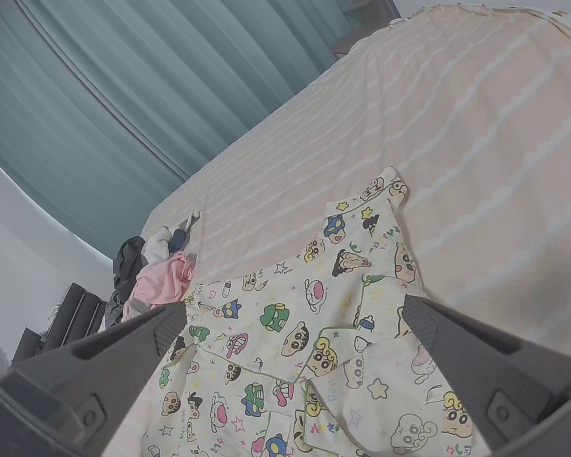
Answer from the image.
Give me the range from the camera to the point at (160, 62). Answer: Depth: 1.080 m.
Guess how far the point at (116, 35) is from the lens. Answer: 0.905 m or so.
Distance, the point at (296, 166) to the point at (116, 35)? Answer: The distance is about 1.486 m.
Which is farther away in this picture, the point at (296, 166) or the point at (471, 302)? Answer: I think the point at (296, 166).
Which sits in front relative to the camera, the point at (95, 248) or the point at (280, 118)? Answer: The point at (280, 118) is closer to the camera.
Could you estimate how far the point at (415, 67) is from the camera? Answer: The depth is 0.384 m.
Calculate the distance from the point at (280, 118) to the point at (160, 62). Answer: My estimate is 0.915 m.
